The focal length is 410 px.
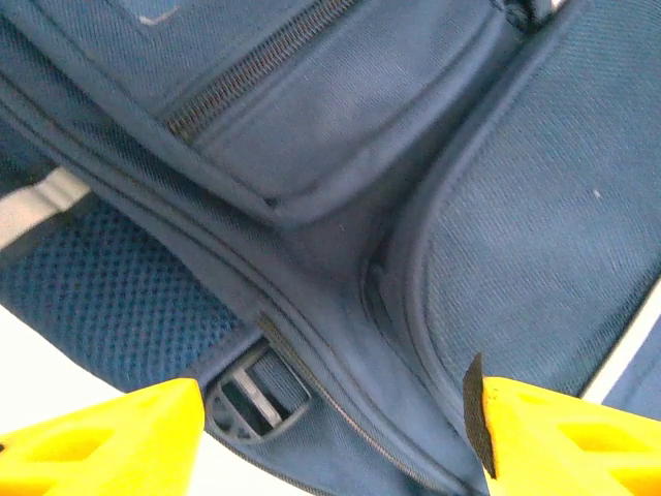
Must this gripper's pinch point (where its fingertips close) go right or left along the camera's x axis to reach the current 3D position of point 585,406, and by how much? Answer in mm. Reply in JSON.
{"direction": "right", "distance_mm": 45}

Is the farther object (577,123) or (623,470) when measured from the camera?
(577,123)

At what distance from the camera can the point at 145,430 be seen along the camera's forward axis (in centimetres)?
6.9

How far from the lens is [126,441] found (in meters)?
0.07

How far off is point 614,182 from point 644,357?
6.7 cm

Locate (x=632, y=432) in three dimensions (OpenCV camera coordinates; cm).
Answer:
(4.9, 3.0, 6.6)

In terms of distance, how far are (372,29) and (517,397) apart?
0.11 m

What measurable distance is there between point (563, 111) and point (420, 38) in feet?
0.18

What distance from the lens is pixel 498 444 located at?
8.1cm

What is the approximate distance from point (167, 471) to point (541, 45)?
16.5cm

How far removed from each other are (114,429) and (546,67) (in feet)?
0.52

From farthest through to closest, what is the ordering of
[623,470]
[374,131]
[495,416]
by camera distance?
[374,131] > [495,416] > [623,470]

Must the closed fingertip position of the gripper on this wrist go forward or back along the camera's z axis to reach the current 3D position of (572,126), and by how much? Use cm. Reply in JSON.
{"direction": "forward", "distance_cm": 4.8}

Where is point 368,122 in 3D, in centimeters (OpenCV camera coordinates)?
(1.1, -3.6, 12.0)

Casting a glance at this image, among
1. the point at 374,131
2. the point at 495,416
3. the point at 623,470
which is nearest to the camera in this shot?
the point at 623,470

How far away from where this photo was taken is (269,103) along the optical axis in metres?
0.11

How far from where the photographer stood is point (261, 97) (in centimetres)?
10.8

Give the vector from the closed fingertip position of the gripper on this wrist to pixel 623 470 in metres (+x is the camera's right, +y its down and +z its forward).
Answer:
(0.040, -0.002, -0.035)

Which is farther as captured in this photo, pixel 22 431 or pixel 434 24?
pixel 434 24

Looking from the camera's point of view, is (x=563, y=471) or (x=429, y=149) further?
(x=429, y=149)

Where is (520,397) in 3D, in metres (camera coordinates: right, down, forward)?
(0.037, 0.030, 0.079)

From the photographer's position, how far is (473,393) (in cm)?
9.3

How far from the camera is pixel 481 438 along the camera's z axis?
0.09 meters

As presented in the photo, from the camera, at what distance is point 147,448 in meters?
0.07

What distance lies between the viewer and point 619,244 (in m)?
0.15

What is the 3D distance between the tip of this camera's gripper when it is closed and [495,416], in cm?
3.4

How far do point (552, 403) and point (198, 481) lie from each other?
14.8cm
